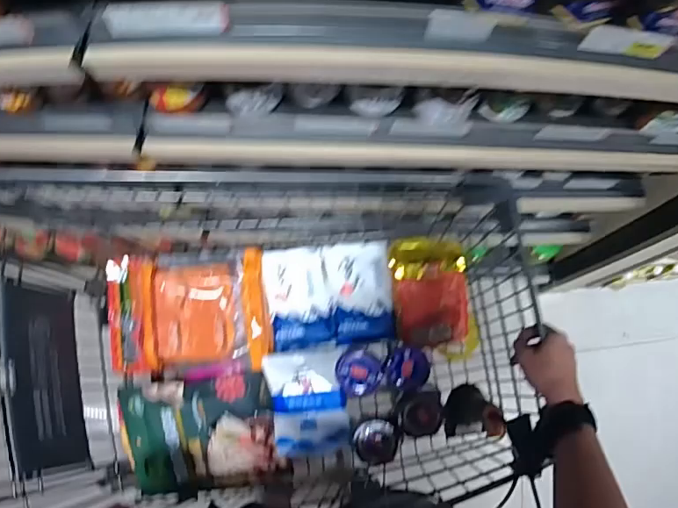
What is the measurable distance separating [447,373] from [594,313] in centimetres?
69.2

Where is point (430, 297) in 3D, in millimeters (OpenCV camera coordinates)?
(134, 66, 785)

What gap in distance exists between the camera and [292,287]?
852mm

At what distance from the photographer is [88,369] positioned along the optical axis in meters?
0.74

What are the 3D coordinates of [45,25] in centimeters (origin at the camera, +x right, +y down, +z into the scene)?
(-27.2, -19.4, 40.5)

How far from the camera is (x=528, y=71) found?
45.1cm

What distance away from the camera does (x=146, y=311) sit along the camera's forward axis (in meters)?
0.84

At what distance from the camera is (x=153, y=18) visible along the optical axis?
405 millimetres

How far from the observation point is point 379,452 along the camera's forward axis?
2.310 ft

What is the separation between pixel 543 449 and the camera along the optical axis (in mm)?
510

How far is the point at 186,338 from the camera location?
0.84 meters

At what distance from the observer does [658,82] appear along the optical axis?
1.583 ft

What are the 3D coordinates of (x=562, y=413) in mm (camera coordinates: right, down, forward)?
(223, 171, 503)
